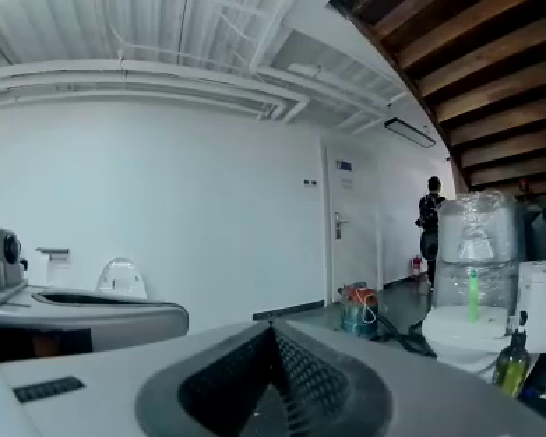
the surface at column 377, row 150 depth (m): 3.0
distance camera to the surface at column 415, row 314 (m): 1.9
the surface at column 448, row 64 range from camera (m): 1.1
